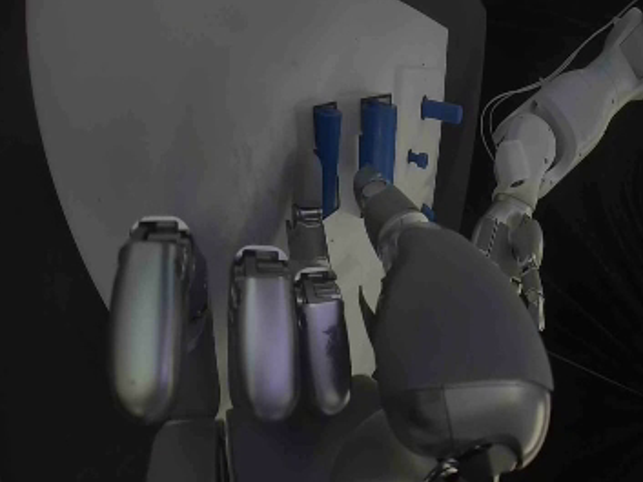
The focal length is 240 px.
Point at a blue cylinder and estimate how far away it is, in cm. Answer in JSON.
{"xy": [376, 117], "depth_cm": 14.6}
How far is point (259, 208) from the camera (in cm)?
12.5
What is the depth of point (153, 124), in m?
0.072
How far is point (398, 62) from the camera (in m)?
0.198
